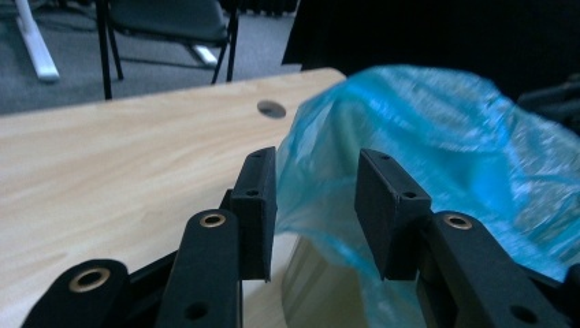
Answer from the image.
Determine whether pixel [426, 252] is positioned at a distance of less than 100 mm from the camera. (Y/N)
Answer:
Y
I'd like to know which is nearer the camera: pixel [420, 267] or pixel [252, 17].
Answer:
pixel [420, 267]
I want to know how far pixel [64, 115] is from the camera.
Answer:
about 356 mm
